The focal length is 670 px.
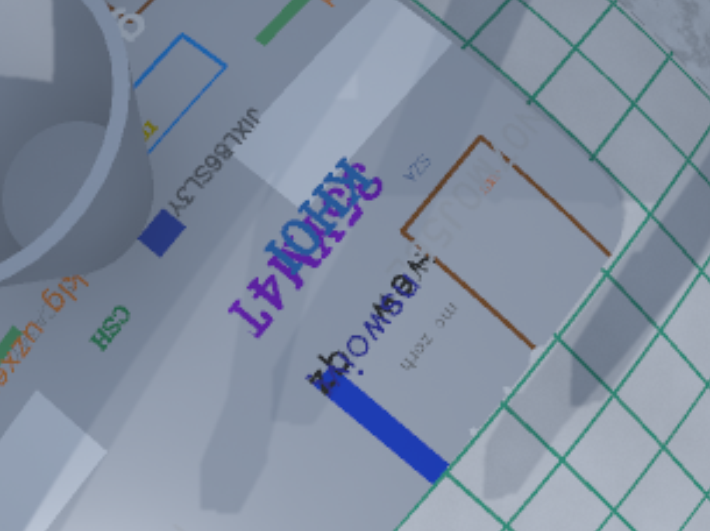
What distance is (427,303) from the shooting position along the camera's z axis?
7.45 inches

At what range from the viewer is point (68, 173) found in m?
0.179

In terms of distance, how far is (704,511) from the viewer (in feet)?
0.636

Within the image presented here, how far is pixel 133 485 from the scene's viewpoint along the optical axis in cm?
17.5

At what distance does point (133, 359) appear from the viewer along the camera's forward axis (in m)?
0.179

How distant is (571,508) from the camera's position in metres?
0.189

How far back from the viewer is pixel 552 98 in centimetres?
20.2

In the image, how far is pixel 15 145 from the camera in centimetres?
17.5

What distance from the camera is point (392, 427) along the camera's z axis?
18.4cm
